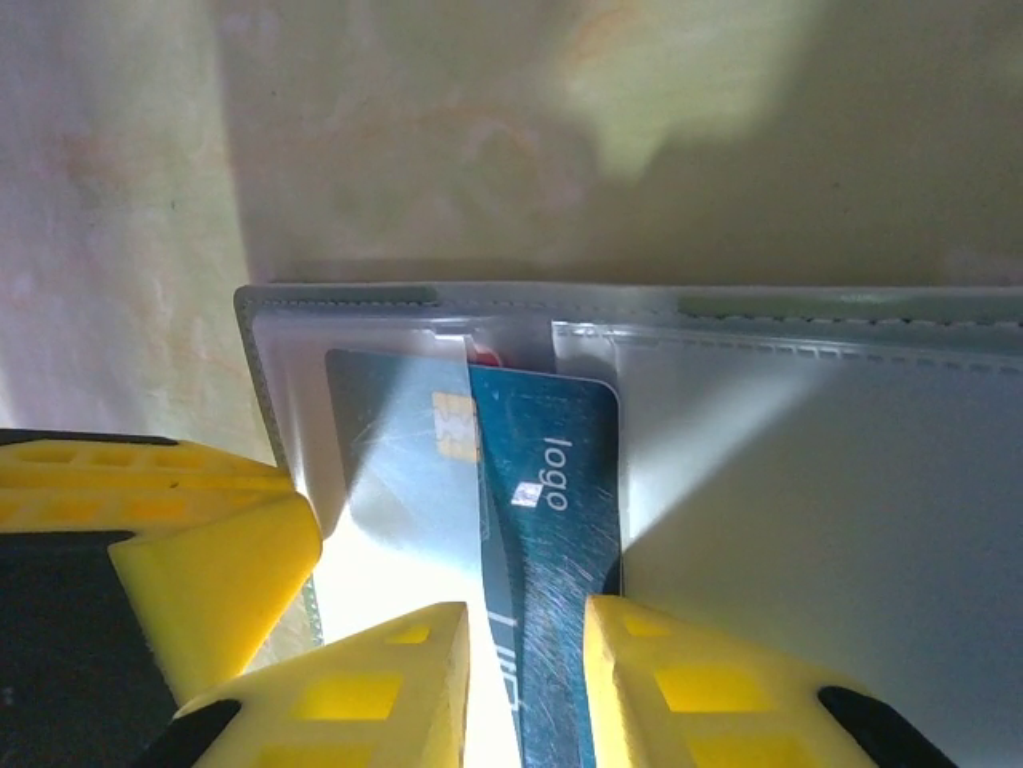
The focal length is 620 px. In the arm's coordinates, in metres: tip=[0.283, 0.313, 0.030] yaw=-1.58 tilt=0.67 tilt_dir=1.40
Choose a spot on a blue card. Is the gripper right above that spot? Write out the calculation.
Blue card: pixel (517, 444)
Going straight down, the gripper lands at: (550, 608)
Gap right in the picture ≈ -0.005 m
Gap up in the picture ≈ 0.027 m
Picture right, in the arm's axes = (cos(yaw), sin(yaw)) = (cos(-1.58), sin(-1.58)) = (-0.009, -1.000)
Picture up, in the arm's axes = (-sin(yaw), cos(yaw)) = (1.000, -0.009)
Move = gap right × picture right + gap up × picture up = -0.005 × (-0.009, -1.000) + 0.027 × (1.000, -0.009) = (0.027, 0.005) m
Target = tip + move = (0.283, 0.313) + (0.027, 0.005) = (0.310, 0.318) m
Distance to move = √(0.027² + 0.005²) = 0.027 m
Lined up (within 0.02 m)? 0.027 ≥ 0.02, so no
